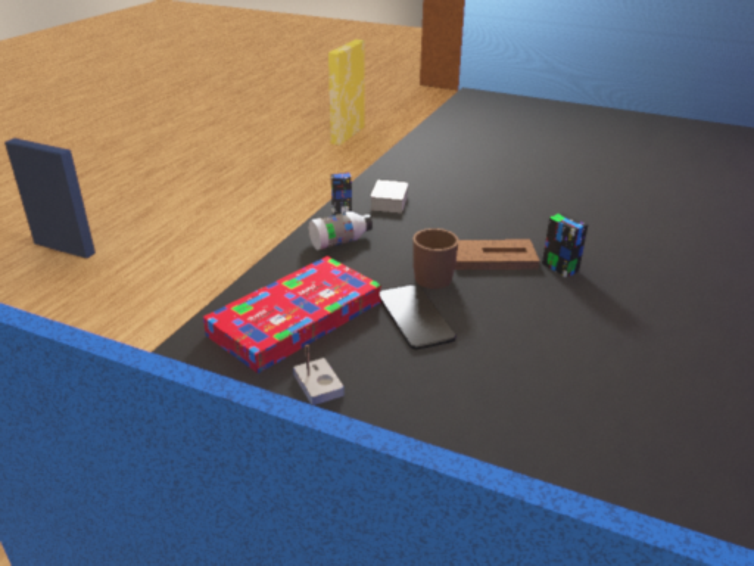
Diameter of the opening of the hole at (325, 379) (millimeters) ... 22
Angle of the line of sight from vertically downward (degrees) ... 58
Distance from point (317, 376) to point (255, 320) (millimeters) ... 138
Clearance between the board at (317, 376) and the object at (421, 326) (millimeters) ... 126
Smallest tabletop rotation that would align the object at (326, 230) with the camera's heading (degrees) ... 61
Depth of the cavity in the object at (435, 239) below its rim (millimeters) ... 71
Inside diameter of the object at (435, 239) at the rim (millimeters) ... 66
